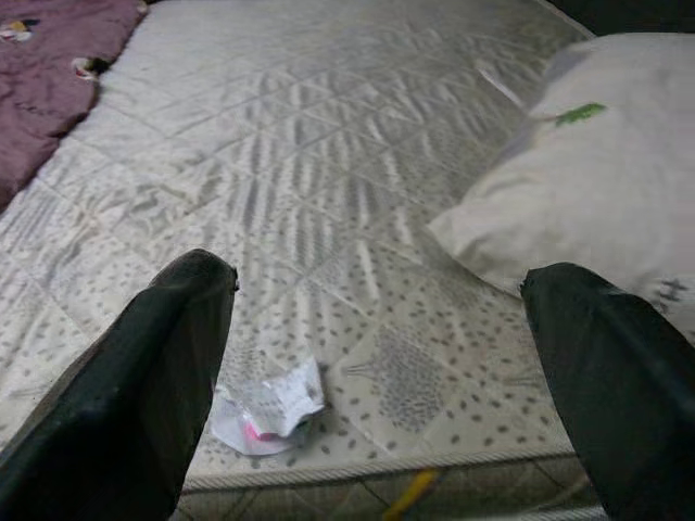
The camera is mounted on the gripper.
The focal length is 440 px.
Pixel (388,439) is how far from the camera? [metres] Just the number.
0.37
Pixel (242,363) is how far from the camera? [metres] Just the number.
0.42
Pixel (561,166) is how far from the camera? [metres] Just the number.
0.43
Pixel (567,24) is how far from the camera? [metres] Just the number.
1.09
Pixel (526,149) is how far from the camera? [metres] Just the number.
0.48
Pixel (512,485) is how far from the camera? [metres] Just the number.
0.36
